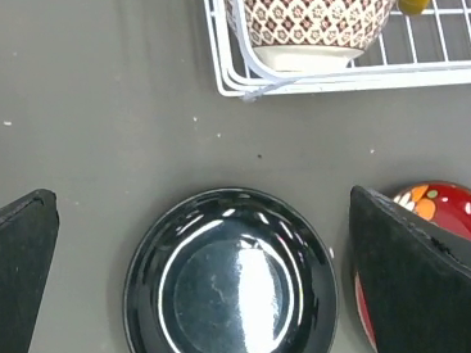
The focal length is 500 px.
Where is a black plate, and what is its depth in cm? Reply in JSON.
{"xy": [230, 302], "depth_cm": 34.0}
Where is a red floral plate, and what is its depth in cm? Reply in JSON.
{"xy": [454, 208], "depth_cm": 39.8}
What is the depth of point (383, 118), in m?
0.41
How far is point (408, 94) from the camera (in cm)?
42.5
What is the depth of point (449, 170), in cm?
42.0
